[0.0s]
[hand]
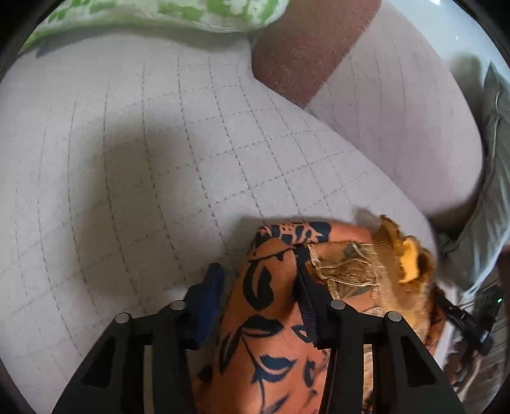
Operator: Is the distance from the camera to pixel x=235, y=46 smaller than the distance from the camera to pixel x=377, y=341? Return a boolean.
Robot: false
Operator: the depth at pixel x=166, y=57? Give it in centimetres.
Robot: 17.2cm
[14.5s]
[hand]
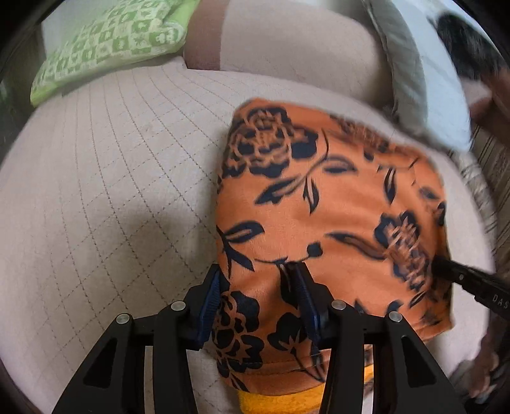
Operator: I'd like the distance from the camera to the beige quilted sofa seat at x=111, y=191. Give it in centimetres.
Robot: 15.0cm
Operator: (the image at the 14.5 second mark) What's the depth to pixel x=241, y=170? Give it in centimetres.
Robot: 12.8cm
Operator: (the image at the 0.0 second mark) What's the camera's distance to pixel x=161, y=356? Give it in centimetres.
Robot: 4.4cm
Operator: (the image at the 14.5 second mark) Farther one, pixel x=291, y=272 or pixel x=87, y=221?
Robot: pixel x=87, y=221
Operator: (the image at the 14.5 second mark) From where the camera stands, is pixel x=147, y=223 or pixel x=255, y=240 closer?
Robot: pixel x=255, y=240
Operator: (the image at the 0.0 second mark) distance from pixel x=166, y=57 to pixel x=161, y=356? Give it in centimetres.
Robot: 29.0cm
